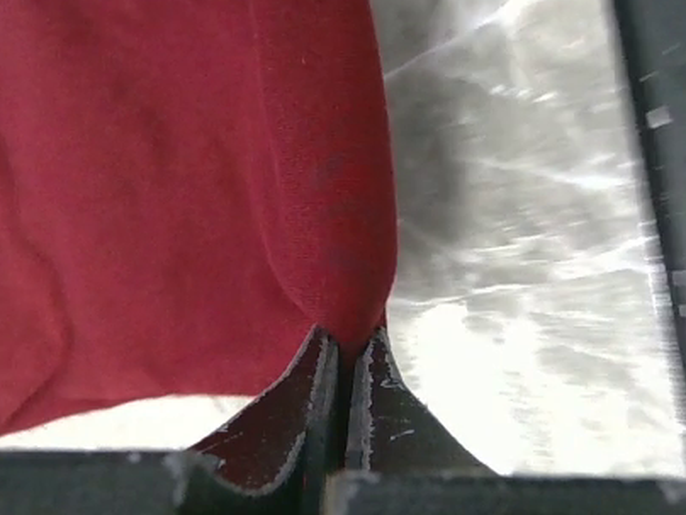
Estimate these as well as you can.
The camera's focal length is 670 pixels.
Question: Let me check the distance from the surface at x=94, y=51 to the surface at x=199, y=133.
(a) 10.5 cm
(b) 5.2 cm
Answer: b

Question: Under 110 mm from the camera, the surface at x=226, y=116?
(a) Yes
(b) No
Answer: b

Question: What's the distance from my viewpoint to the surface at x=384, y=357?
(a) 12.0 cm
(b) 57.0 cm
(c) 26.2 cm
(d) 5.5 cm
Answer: a

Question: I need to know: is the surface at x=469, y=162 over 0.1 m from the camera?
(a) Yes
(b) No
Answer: a

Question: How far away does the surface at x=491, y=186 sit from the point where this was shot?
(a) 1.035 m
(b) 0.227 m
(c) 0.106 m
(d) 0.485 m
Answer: b

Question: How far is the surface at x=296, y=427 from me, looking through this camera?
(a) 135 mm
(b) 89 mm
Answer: b

